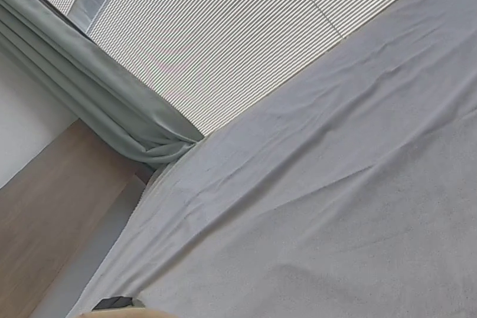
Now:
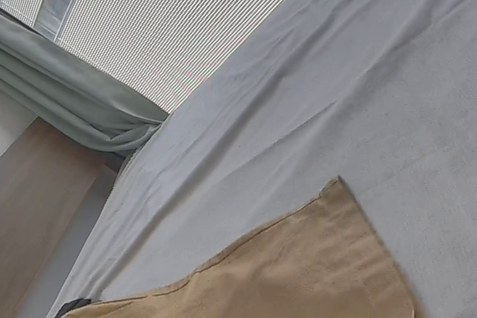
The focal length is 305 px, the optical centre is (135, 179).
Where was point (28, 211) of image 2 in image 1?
[61, 207]
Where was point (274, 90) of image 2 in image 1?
[319, 140]
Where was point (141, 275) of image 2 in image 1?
[186, 282]
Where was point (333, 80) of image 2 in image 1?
[372, 145]
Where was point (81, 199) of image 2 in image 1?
[111, 203]
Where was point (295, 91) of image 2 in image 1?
[339, 146]
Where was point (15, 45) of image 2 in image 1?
[68, 48]
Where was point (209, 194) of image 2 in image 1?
[256, 220]
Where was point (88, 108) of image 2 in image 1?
[129, 118]
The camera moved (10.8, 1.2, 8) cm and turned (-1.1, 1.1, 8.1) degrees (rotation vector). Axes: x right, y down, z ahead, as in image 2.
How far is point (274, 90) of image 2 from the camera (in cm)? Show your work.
Match in image 1: (319, 140)
Lens distortion: too large to triangulate
Depth: about 48.1 cm
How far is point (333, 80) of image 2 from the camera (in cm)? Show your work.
Match in image 1: (372, 145)
Lens distortion: too large to triangulate
Depth: about 33.9 cm
